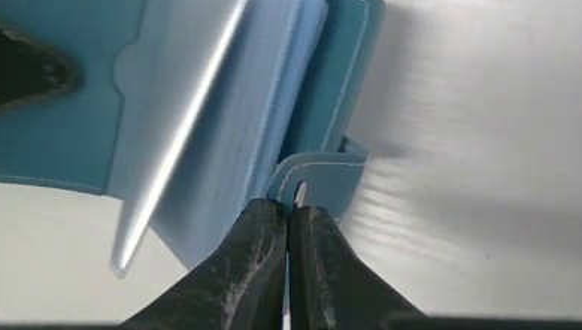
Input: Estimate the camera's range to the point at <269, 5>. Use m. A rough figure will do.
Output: 0.19 metres
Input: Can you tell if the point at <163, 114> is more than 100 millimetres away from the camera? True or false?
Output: true
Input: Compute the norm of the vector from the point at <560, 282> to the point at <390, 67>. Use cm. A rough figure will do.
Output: 9 centimetres
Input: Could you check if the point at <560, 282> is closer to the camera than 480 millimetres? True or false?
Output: true
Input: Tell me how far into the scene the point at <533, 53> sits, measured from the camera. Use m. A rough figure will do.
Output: 0.20 metres
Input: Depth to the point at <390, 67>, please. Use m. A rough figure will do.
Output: 0.21 metres
